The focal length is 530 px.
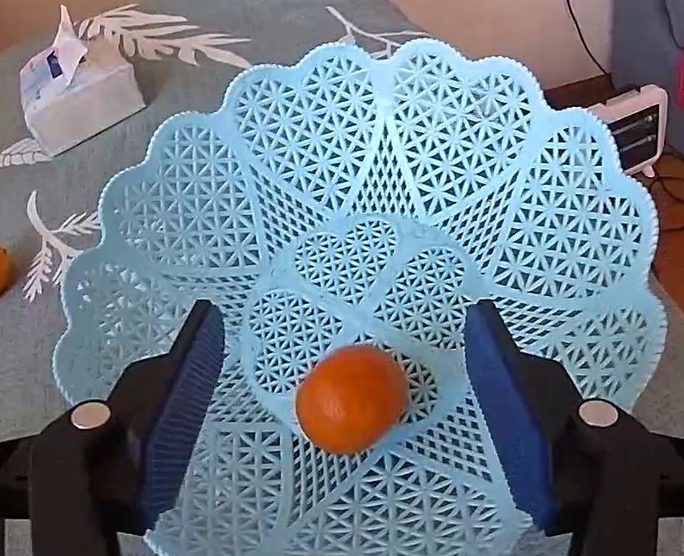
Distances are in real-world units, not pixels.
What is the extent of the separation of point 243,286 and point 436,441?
112 millimetres

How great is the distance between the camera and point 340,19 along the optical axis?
0.43 metres

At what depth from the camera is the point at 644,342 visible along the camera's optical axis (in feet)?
0.43

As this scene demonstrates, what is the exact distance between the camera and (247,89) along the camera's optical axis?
0.749 ft

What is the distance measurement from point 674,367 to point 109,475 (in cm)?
19.0

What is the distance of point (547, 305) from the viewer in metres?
0.19

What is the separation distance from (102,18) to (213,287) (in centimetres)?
43.3

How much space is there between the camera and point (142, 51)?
1.494 feet

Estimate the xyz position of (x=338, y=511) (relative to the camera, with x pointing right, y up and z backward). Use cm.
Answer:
(-0.1, -7.3, -15.4)

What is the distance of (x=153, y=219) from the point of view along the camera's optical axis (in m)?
0.22

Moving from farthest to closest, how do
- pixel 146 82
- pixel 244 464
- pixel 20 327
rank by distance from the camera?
1. pixel 146 82
2. pixel 20 327
3. pixel 244 464

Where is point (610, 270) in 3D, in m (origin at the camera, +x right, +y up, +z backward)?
(0.089, -0.001, -0.162)

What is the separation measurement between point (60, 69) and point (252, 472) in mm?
352

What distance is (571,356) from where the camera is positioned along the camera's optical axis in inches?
6.46

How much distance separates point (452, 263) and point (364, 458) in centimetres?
9.5

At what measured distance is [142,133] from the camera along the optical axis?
0.36 m

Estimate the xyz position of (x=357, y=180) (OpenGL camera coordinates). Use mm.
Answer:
(8, 46, -248)

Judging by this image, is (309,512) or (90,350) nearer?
(309,512)

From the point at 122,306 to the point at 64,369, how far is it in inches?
1.64

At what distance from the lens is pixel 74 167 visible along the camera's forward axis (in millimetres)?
346

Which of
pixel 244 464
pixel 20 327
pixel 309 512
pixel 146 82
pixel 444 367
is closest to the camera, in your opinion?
pixel 309 512

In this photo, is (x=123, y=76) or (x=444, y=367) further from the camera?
(x=123, y=76)

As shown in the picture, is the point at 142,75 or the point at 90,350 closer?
the point at 90,350
